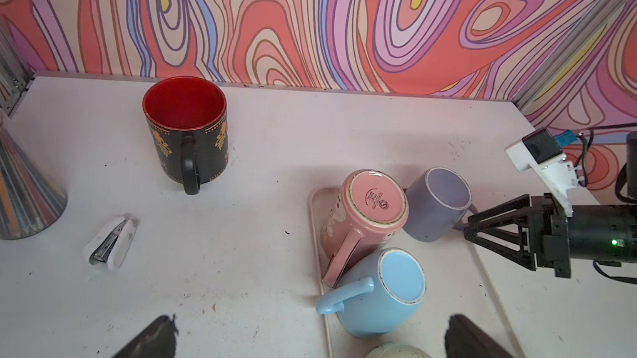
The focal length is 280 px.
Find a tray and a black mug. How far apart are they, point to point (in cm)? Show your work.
Tray: at (459, 285), depth ≈ 42.3 cm
Black mug: at (184, 104), depth ≈ 42.7 cm
Difference in the image plane ≈ 49.1 cm
Depth difference = 42.7 - 42.3 = 0.4 cm
Straight-line distance = √(difference in the image plane² + depth difference²) = √(49.1² + 0.4²) = 49.1 cm
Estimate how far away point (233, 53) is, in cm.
57.6
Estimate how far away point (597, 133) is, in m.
0.663
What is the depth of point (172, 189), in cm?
42.1
